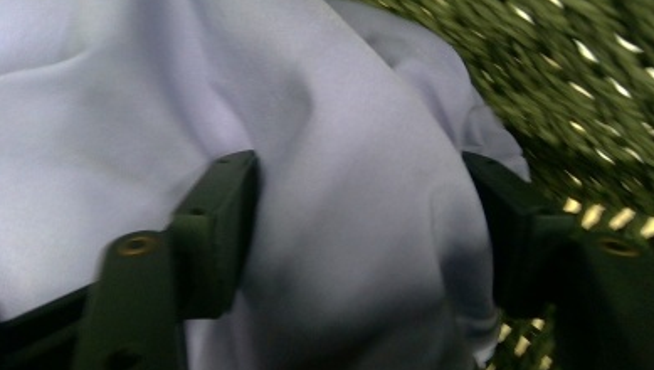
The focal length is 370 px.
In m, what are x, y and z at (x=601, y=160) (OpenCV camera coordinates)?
(0.081, -0.007, 0.107)

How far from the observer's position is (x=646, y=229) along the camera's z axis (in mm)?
110

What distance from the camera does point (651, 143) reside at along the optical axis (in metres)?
0.087

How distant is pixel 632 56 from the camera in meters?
0.069

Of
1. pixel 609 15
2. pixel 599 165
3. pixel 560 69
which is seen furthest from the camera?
pixel 599 165

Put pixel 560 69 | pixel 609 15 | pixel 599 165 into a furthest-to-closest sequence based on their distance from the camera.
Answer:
pixel 599 165
pixel 560 69
pixel 609 15

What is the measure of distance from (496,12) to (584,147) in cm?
5.2

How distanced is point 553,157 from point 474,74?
0.047 meters

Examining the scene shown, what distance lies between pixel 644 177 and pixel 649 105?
1.31 inches

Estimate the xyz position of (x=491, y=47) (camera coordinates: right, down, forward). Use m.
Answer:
(0.044, -0.037, 0.097)

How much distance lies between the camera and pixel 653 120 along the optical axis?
0.262 ft

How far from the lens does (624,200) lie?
116 mm

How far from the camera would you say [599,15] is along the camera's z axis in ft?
0.219

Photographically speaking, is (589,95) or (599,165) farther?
(599,165)

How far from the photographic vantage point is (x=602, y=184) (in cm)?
11.8

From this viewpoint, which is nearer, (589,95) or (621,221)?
(589,95)

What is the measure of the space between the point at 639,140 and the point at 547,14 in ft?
0.139

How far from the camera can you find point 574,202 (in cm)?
14.0

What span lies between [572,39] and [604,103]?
21mm

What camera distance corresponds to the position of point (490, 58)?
0.328ft

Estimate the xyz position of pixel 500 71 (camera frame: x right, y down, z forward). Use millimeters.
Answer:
(50, -32, 103)

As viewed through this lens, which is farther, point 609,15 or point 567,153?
point 567,153

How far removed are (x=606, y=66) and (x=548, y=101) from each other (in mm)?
24
